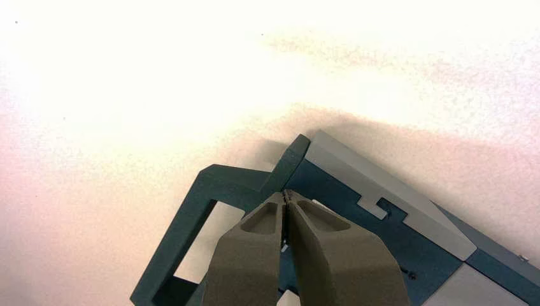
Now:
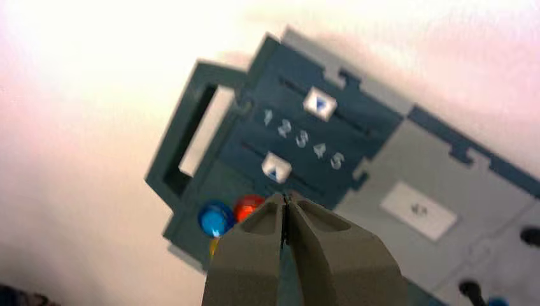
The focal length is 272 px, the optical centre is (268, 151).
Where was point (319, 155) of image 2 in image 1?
hidden
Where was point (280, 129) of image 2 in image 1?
hidden
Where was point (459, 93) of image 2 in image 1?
[507, 196]
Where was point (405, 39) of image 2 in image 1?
[441, 132]
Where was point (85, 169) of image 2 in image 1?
[67, 246]
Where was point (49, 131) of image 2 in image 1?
[29, 202]
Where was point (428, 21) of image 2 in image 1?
[469, 114]
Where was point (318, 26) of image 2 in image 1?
[340, 111]
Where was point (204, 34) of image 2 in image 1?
[209, 111]
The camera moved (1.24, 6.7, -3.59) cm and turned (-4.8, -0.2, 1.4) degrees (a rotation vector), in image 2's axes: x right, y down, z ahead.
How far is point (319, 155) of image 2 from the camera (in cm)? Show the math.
In image 1: hidden, so can't triangulate
Depth ≈ 20.9 cm
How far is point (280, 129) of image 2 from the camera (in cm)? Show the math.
In image 1: hidden, so can't triangulate
Depth ≈ 21.0 cm
